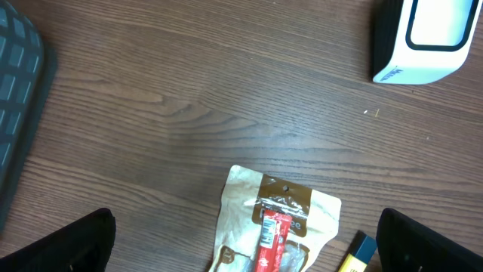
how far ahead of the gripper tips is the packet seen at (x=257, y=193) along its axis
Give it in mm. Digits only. 181
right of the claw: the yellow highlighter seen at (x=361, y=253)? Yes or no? yes
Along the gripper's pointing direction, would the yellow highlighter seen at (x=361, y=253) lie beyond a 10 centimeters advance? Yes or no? yes
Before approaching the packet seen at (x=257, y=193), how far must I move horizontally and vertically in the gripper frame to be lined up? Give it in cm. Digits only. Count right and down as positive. (+1.9, +13.2)
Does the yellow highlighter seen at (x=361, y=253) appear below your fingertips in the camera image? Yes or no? yes
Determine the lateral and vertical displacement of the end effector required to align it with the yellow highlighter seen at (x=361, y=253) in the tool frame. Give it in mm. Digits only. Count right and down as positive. (+153, +201)
